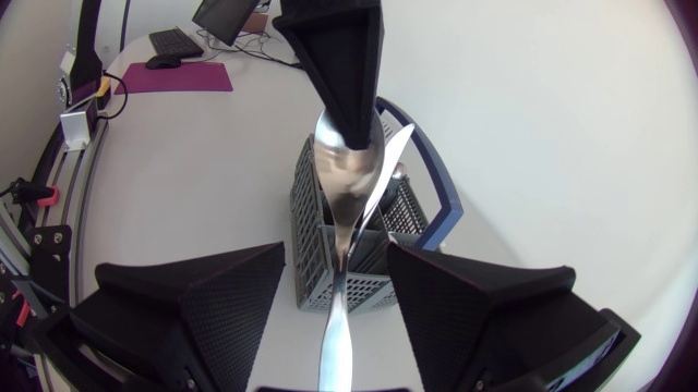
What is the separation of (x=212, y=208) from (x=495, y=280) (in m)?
0.36

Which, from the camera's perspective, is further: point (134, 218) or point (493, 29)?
point (493, 29)

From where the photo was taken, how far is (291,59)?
3.468 ft

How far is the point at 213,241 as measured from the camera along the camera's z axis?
0.29 meters

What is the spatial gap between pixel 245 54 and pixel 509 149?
1.03 meters

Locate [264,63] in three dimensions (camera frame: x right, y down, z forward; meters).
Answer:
(-0.300, -0.483, 0.884)

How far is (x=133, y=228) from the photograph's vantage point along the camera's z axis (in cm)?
24.5

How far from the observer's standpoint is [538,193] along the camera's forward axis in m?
0.52

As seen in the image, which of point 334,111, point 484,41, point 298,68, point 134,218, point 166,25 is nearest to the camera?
point 334,111

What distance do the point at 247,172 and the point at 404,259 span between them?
1.218 ft

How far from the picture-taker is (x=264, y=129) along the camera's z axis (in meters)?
0.53

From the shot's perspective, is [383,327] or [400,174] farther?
[400,174]

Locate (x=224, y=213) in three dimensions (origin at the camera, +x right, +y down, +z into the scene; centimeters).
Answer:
(-16.7, 4.4, 33.2)

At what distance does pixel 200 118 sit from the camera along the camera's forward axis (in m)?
0.47

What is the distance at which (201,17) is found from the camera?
2.952 ft

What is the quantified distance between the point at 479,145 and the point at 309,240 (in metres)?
0.62

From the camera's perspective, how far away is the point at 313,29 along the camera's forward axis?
9.7 centimetres

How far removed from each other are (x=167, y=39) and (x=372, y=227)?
1095mm

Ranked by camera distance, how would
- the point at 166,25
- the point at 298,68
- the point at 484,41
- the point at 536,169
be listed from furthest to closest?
the point at 166,25 > the point at 298,68 > the point at 484,41 > the point at 536,169

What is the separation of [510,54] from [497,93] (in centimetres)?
13.2

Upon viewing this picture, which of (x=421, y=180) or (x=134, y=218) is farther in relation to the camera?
(x=421, y=180)

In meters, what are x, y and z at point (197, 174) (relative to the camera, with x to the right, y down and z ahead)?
(-0.232, -0.014, 0.362)

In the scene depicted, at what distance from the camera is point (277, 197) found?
1.315 ft
